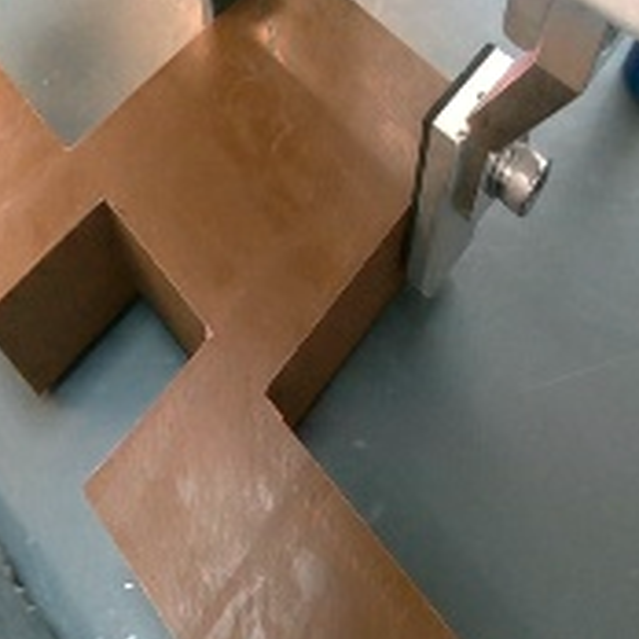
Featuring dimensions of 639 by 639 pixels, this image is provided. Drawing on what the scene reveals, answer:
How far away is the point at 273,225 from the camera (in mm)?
129

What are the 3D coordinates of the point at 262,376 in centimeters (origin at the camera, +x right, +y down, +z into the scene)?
(-1.1, 0.8, 11.6)

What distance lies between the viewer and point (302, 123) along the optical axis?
0.459 feet

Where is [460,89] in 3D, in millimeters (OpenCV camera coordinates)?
(29, -35, 116)

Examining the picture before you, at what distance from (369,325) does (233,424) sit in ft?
0.15

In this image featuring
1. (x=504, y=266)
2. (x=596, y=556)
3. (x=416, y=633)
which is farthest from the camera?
(x=504, y=266)

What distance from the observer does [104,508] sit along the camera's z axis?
105mm

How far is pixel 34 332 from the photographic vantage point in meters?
0.13

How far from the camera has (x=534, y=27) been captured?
96mm

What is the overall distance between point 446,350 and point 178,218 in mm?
71

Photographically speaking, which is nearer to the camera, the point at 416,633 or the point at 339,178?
the point at 416,633

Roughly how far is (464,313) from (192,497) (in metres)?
0.08

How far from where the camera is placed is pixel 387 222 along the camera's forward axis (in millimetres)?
130

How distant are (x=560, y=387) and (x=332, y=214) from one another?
0.217 feet

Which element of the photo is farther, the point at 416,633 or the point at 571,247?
the point at 571,247

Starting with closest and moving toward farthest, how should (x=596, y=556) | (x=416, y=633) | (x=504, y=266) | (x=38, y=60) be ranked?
1. (x=416, y=633)
2. (x=596, y=556)
3. (x=504, y=266)
4. (x=38, y=60)

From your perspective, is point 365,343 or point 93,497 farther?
point 365,343

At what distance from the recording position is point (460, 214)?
0.13 metres

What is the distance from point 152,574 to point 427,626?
0.05m

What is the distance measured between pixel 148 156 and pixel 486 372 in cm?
9.2

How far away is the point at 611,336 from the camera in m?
0.15

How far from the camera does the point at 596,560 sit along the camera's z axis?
131mm

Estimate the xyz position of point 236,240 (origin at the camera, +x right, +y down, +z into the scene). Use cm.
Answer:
(-1.8, -1.3, 12.7)
